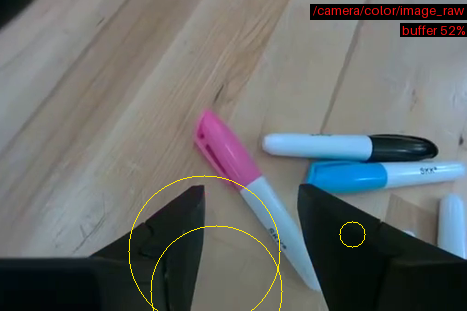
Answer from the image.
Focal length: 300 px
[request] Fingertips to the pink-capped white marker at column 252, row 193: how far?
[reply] 0.014 metres.
